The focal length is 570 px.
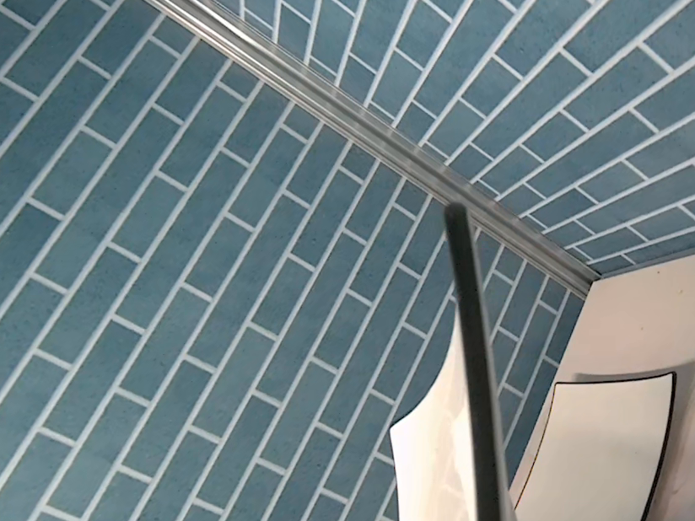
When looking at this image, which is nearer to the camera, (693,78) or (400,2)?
(693,78)

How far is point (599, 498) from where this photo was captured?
511 mm

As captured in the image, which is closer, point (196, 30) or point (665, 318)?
point (665, 318)

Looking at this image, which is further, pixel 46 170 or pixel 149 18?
pixel 149 18

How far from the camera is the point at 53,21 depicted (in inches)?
30.01

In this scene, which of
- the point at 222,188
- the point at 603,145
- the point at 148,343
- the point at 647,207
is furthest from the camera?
the point at 222,188

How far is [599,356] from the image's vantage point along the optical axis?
639 millimetres

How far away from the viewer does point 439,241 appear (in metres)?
0.787

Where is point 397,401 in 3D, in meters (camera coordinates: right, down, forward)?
(0.070, 0.174, 0.740)

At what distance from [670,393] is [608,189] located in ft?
0.736

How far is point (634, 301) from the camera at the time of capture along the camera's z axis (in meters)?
0.624

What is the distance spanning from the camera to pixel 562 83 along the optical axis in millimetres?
511

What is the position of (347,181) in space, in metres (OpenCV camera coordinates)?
(0.010, -0.094, 0.783)

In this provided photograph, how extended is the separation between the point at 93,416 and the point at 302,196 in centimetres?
32.7

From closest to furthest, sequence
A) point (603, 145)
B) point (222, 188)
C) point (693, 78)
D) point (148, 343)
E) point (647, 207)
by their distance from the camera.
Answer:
1. point (693, 78)
2. point (603, 145)
3. point (647, 207)
4. point (148, 343)
5. point (222, 188)

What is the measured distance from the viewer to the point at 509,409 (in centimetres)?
75.6

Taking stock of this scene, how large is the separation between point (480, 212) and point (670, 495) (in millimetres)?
436

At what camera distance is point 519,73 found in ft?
1.762

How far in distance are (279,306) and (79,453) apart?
0.250m

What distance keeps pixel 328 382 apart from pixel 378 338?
0.082 meters

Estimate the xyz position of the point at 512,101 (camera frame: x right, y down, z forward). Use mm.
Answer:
(173, -152, 578)

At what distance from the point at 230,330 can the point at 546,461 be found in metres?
0.406

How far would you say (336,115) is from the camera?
0.779 metres
